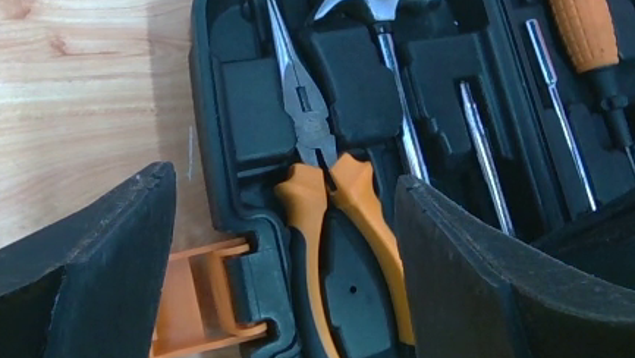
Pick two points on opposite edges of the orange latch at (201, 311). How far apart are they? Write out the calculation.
Real span ≈ 3.7 cm
Opposite edges: (187, 250), (210, 350)
Span in the image = √((210 - 187)² + (350 - 250)²) = 103 px
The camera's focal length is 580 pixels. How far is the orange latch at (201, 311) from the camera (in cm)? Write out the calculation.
Distance from the camera = focal length · real span / span in the image = 580 · 3.7 / 103 = 20.8 cm
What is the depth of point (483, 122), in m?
0.260
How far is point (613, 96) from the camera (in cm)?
28.9
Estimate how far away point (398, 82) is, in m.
0.251
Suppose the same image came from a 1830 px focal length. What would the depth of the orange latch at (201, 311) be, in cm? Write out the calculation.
Distance from the camera = focal length · real span / span in the image = 1830 · 3.7 / 103 = 65.7 cm
